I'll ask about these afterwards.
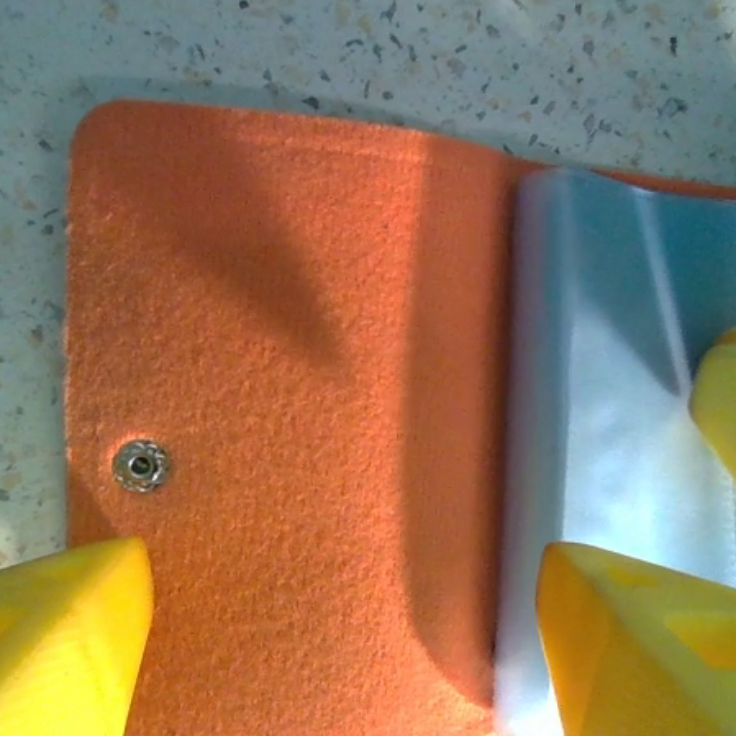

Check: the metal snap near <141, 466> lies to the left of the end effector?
yep
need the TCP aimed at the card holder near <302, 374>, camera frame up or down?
up
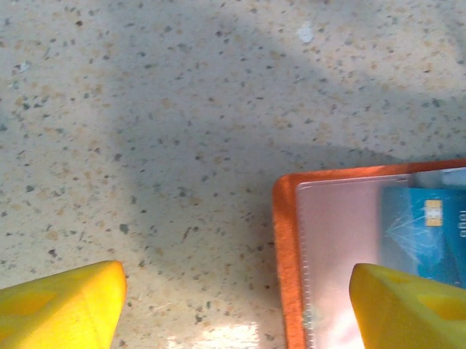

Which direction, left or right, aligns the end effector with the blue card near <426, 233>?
right
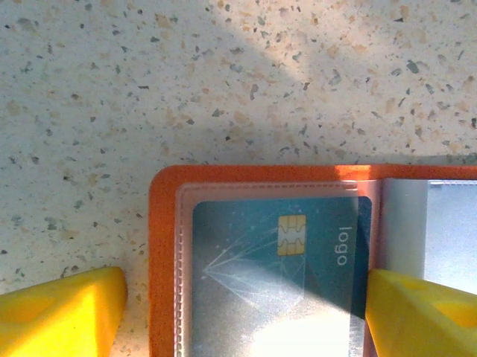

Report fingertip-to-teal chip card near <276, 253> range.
20 millimeters
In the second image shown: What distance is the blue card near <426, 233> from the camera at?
117 millimeters
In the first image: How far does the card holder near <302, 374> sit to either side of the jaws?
7 millimeters left
